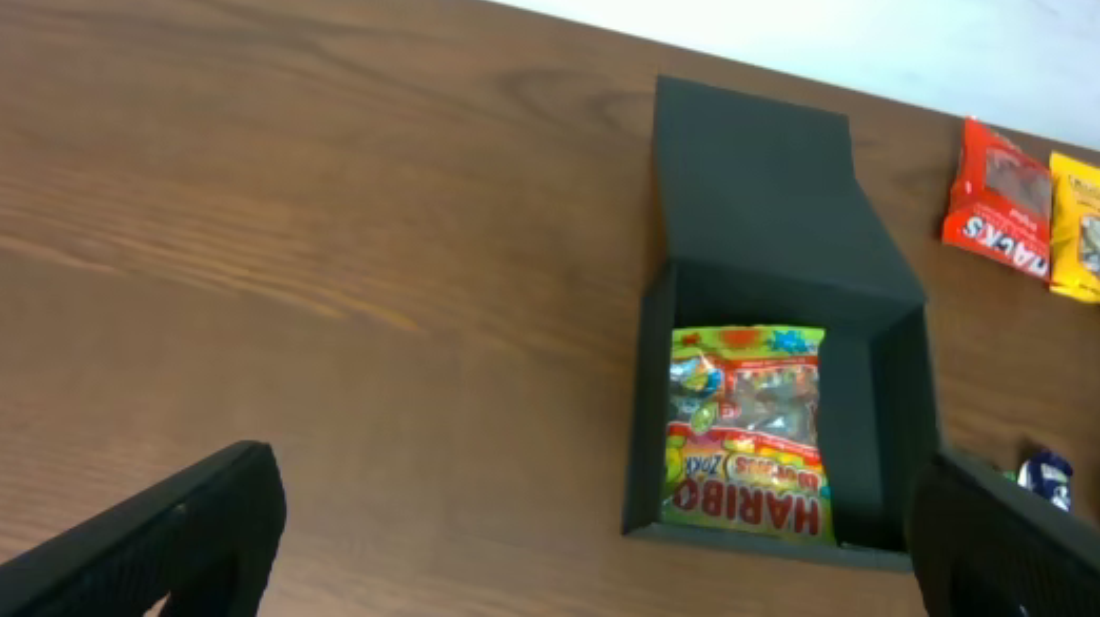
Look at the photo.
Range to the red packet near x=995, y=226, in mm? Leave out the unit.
615
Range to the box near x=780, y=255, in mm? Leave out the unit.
511
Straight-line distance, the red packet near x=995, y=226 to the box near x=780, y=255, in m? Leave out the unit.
0.249
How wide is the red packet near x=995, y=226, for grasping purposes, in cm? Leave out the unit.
9.3
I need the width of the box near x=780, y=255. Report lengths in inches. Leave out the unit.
8.3
